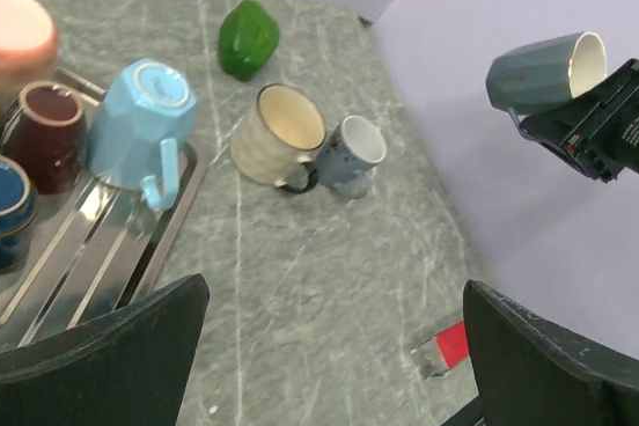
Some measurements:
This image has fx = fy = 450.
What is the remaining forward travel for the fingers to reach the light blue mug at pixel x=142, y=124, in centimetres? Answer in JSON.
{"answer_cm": 22.8}

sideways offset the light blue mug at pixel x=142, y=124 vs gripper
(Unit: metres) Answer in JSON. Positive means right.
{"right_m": -0.172}

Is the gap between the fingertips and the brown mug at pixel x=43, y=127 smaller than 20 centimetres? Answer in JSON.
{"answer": false}

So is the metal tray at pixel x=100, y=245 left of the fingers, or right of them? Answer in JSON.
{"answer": "left"}

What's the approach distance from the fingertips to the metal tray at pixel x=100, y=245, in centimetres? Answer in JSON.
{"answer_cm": 16.7}

